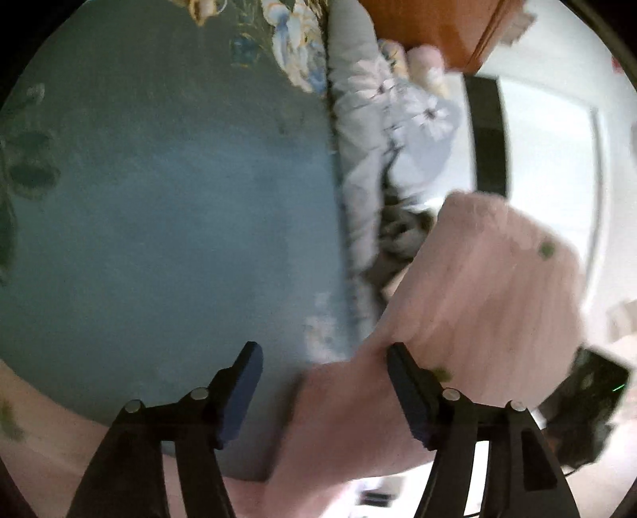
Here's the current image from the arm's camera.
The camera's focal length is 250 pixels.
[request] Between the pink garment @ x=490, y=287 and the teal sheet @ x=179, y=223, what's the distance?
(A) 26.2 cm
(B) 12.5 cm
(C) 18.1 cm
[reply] (C)
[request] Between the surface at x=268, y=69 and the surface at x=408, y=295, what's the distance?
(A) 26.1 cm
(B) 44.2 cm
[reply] (A)
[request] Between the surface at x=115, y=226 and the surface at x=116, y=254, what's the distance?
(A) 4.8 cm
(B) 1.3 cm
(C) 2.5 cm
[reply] (B)
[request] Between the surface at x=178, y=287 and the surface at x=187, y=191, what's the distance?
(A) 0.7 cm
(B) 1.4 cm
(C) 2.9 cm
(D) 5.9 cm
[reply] (D)
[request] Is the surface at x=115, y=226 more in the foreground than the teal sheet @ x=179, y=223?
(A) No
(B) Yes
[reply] (B)
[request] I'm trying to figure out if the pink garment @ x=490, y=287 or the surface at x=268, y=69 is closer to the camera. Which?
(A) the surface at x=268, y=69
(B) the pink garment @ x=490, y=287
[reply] (B)
